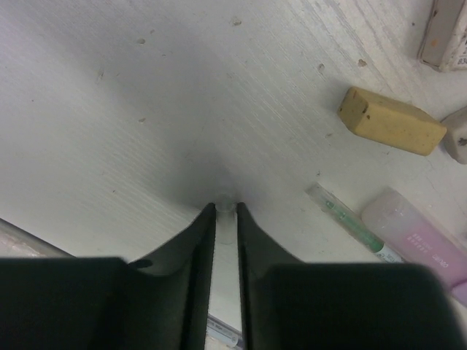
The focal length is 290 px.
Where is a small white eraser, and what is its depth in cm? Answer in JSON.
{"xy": [454, 122], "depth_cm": 11.4}
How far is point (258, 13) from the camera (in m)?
0.100
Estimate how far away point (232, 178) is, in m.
0.139
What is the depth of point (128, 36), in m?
0.105
